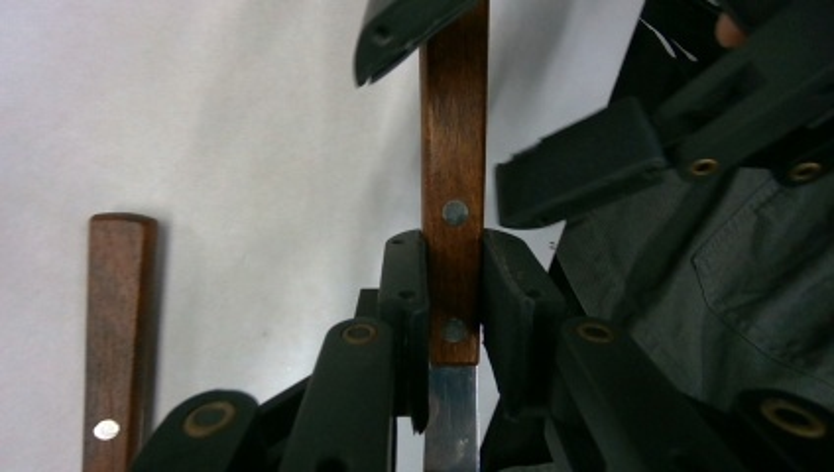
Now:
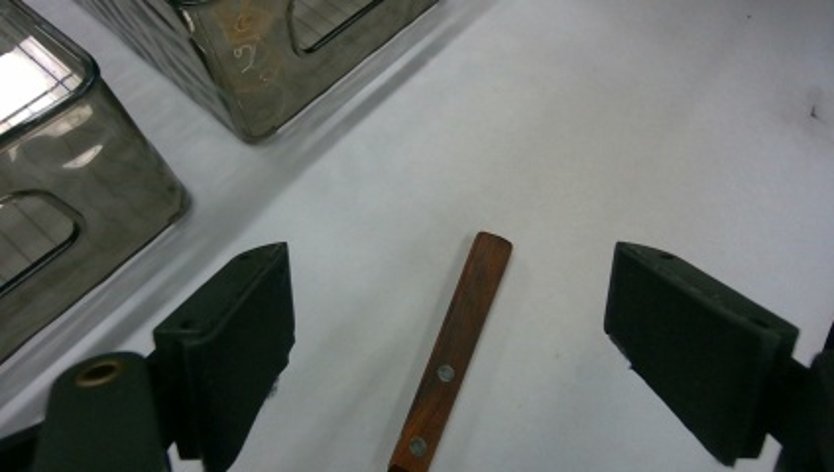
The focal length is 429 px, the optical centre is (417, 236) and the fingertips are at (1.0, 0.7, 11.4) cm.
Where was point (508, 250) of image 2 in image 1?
[150, 228]
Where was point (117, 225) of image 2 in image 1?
out of view
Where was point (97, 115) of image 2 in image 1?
out of view
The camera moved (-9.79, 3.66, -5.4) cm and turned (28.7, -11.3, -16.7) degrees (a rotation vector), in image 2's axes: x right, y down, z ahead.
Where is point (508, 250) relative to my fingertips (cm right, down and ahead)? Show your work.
Match in image 1: (150, 228)
Lens distortion: small
Corrected for the turn = (150, 228) rotated by (-28.7, 11.3, 16.7) degrees = (223, 379)
Disparity in x = 223 − 508 = -285 px
Pixels from centre = 223 − 417 = -194 px
Depth = (focal length × move right − pixels from centre × move ahead) ÷ disparity = (429 × (-9.79) − (-194) × (-5.4)) ÷ (-285) = (-4199.91 − 1047.6) ÷ (-285) = -5247.51 ÷ (-285) = 18.4 cm
Right of the camera = (x − centre x) × depth ÷ focal length = (508 − 417) × 18.4 ÷ 429 = 3.9 cm
Down from the camera = (y − centre y) × depth ÷ focal length = (250 − 236) × 18.4 ÷ 429 = 0.6 cm
From the fingertips = (right, down, depth) − fingertips = (3.9, 0.6, 18.4) − (1.0, 0.7, 11.4) = (2.9, -0.1, 7.0) cm
Between the fingers? no
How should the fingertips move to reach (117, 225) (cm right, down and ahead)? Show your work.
Match in image 1: out of view, so can't triangulate
Depth by eye ≈ 15.3 cm
Right of the camera = (x − centre x) × depth ÷ focal length = (117 − 417) × 15.3 ÷ 429 = -10.7 cm
Down from the camera = (y − centre y) × depth ÷ focal length = (225 − 236) × 15.3 ÷ 429 = -0.4 cm
From the fingertips = (right, down, depth) − fingertips = (-10.7, -0.4, 15.3) − (1.0, 0.7, 11.4) = (-11.7, -1.1, 3.9) cm
Between the fingers? no
